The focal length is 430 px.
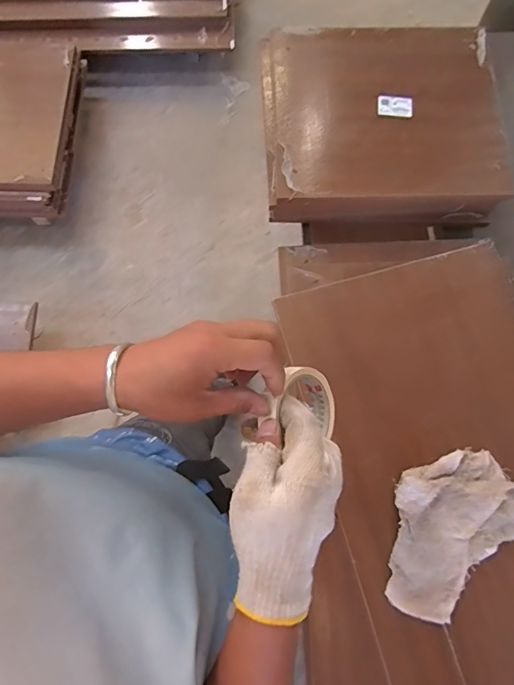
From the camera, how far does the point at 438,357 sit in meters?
0.68

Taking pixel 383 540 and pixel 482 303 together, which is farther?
pixel 482 303

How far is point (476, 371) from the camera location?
0.65m

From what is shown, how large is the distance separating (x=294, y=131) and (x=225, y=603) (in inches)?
28.25

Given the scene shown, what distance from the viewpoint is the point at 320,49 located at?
78.4 cm

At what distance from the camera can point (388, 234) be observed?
82.3 centimetres

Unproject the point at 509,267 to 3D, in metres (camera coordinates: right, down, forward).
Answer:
(0.437, -0.131, 0.730)

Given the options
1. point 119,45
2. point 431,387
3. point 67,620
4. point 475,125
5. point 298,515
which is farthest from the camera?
point 119,45

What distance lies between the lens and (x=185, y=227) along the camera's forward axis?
5.039 ft

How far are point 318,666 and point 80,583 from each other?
483 mm

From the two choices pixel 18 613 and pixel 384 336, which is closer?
pixel 18 613

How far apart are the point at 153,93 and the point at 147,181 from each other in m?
0.38

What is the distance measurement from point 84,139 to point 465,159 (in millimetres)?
1381

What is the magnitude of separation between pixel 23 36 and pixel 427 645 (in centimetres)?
207.4

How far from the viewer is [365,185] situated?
0.75 meters

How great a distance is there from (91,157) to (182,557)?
5.178 ft

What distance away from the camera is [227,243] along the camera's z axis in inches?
59.63

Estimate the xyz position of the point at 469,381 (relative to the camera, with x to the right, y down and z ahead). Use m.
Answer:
(0.324, 0.060, 0.650)

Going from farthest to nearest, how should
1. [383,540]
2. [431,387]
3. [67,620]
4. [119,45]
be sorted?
[119,45] → [431,387] → [383,540] → [67,620]

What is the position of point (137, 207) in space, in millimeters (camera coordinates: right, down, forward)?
(-426, -485, 1553)

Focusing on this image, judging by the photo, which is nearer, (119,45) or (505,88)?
(505,88)

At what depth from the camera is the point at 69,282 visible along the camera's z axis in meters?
1.47

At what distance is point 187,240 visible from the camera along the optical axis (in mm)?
1522
